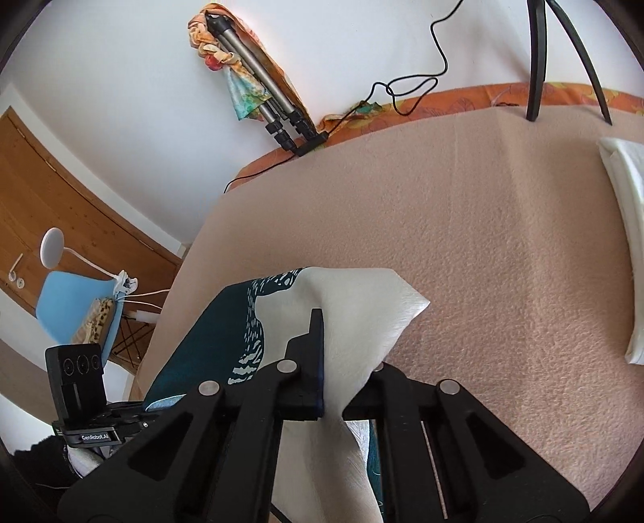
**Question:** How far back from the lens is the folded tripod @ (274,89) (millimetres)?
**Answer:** Around 335 millimetres

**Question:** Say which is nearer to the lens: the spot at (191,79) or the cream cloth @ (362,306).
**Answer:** The cream cloth @ (362,306)

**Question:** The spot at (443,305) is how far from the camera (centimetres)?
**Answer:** Around 15.3 centimetres

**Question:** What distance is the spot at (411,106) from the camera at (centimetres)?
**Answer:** Around 31.2 centimetres

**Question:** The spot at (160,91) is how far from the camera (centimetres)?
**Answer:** Around 41.5 centimetres

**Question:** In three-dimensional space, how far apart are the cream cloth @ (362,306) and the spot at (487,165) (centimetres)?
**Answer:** Around 19.1 centimetres

